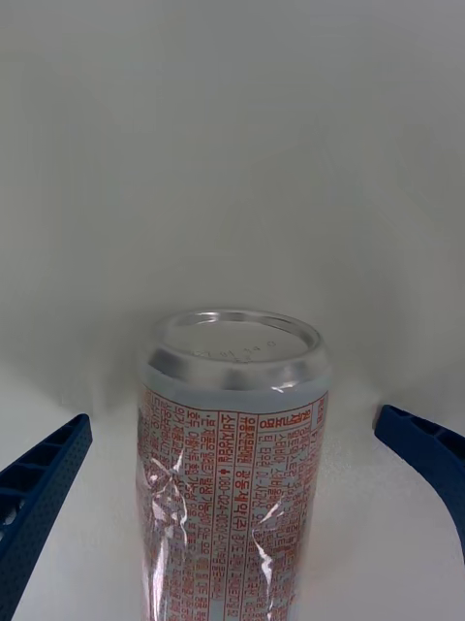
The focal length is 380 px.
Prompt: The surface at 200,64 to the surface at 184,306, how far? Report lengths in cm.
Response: 7 centimeters

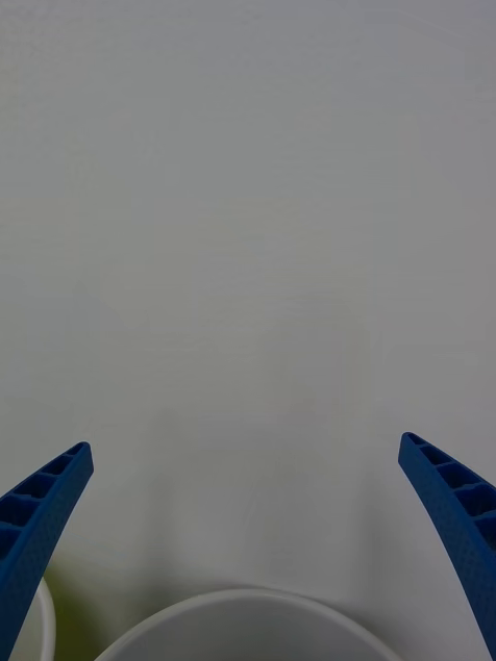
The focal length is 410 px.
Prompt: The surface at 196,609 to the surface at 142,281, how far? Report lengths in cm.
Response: 20 centimeters

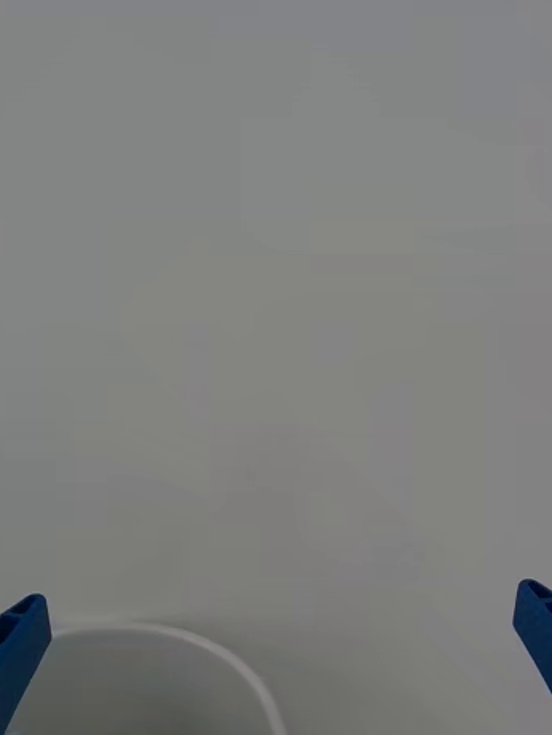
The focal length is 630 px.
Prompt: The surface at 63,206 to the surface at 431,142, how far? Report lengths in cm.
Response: 16 centimeters

